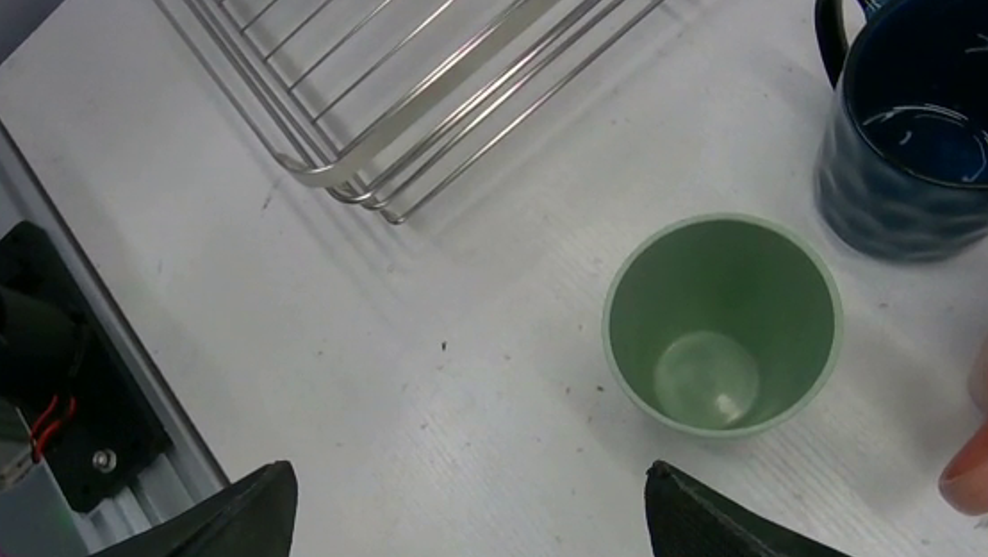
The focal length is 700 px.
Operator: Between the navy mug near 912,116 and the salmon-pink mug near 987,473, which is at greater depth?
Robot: The navy mug
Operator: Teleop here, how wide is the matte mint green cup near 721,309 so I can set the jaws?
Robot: 0.077m
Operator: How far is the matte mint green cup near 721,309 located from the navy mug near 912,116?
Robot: 0.132m
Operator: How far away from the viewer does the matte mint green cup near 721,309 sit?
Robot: 0.312m
